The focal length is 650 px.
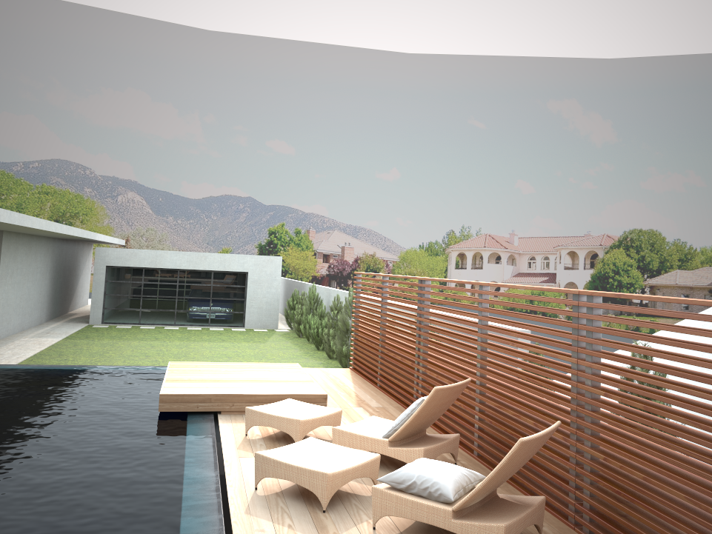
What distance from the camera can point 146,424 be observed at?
7.41 metres

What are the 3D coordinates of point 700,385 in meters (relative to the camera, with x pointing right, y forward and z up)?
(5.60, 10.82, -1.92)

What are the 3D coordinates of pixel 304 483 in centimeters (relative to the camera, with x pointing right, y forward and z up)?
(-39, 517, -164)

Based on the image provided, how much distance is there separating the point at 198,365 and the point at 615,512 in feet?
22.5

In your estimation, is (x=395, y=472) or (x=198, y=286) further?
(x=198, y=286)

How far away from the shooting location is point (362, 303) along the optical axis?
11311mm

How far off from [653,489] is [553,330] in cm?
145

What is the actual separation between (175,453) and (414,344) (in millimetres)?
3378

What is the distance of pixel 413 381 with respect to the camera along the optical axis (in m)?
8.81

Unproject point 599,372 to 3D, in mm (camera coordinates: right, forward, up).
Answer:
(1767, 4834, -761)

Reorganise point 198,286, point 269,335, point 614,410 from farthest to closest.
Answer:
point 198,286, point 269,335, point 614,410

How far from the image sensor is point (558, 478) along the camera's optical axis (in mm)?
5221

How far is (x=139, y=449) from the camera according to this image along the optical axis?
6.47 metres

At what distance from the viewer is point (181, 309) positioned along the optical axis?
976 inches

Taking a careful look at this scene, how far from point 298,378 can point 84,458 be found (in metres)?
3.59

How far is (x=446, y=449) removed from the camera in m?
6.20

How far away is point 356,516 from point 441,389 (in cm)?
137

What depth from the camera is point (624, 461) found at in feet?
14.8

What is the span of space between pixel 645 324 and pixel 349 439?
3.11 meters

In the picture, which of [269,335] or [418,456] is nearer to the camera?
[418,456]

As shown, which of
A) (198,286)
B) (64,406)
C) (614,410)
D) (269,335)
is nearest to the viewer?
(614,410)

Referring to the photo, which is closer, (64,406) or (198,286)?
(64,406)

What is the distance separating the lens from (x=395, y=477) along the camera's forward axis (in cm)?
474
